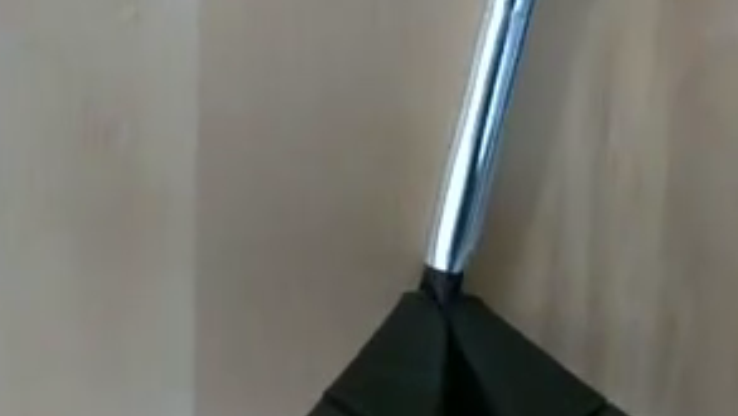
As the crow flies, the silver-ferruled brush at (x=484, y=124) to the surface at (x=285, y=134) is 0.023 meters.
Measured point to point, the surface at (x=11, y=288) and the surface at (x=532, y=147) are 0.064 meters apart.
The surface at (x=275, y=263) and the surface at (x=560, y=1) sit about 0.045 meters from each other.
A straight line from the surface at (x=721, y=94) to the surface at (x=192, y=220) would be 0.065 meters long.
